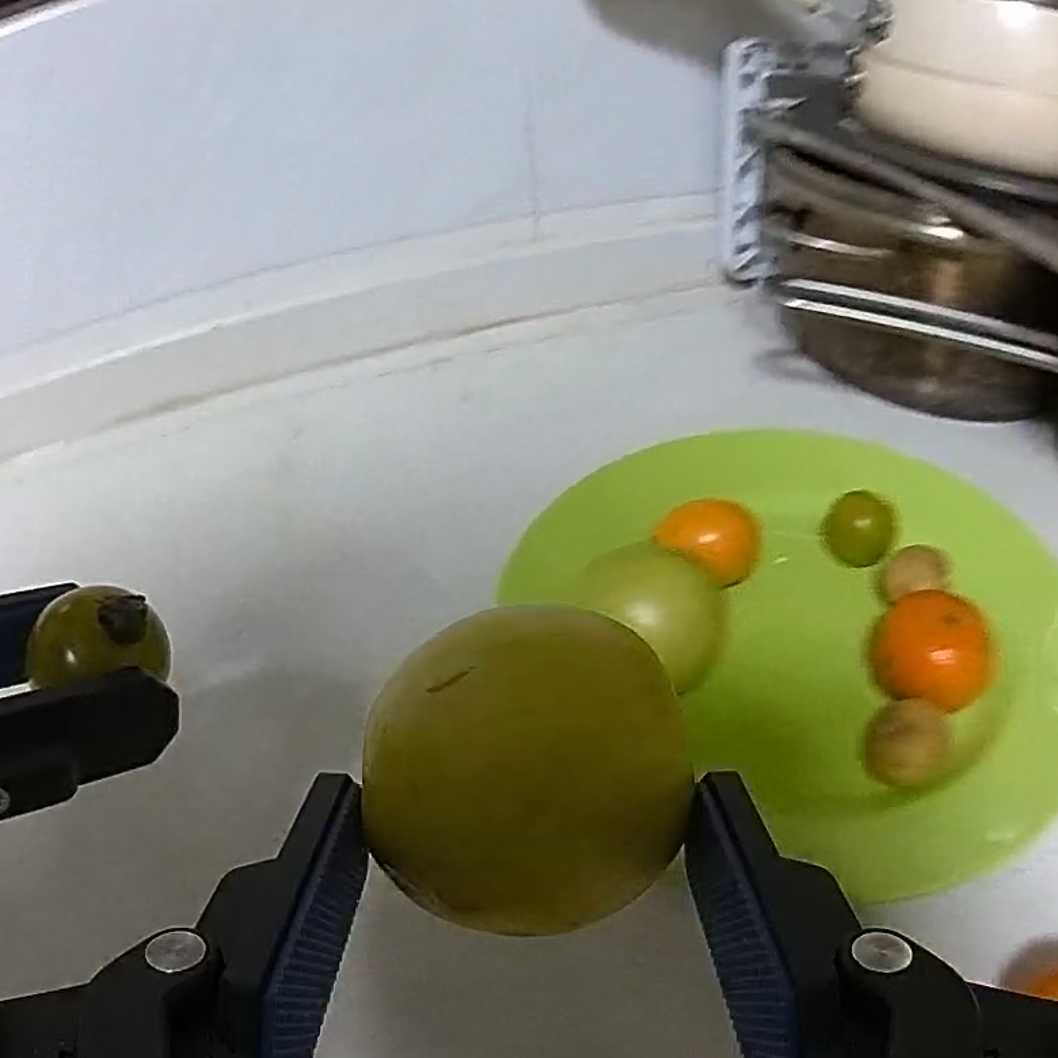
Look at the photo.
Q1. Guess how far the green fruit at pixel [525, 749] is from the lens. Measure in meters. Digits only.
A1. 0.100

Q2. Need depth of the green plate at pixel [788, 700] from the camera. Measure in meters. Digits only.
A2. 0.271

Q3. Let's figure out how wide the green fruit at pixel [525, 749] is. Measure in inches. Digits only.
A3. 1.7

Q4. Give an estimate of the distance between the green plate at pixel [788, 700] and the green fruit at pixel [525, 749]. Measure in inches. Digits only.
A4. 7.6

